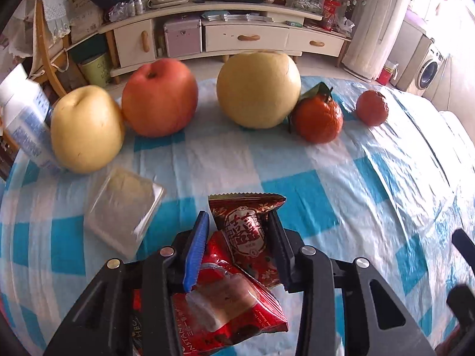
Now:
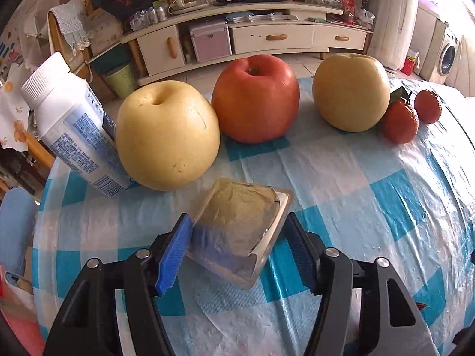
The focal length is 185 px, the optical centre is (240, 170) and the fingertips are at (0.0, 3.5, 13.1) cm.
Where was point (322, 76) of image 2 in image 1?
[223, 74]
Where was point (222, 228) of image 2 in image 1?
[113, 210]
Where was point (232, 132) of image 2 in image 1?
[136, 127]
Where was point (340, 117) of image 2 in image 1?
[241, 114]
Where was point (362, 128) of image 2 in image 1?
[265, 125]
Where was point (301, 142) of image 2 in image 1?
[197, 138]
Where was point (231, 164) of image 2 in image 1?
[134, 155]
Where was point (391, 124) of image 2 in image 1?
[302, 122]
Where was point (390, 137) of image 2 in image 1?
[304, 136]
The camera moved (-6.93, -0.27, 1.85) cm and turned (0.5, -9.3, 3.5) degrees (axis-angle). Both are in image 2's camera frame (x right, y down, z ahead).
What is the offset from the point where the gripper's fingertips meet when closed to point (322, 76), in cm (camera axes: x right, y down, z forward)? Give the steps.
Match in image 1: (223, 74)
Lens distortion: too large to triangulate
Depth ≈ 13.6 cm
Right of the camera ≈ 7.2 cm
Down from the camera ≈ -8.3 cm
From the fingertips = (right, down, depth) − fingertips = (7.2, -8.3, 13.6) − (0.0, 3.5, 13.1) = (7.2, -11.8, 0.5) cm
Between the fingers? no
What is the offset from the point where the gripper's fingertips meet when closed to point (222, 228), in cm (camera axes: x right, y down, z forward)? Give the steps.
Match in image 1: (113, 210)
Lens distortion: too large to triangulate
Depth ≈ 10.9 cm
Right of the camera ≈ -1.1 cm
Down from the camera ≈ 3.6 cm
From the fingertips = (right, down, depth) − fingertips = (-1.1, 3.6, 10.9) − (0.0, 3.5, 13.1) = (-1.1, 0.1, -2.2) cm
Between the fingers? yes
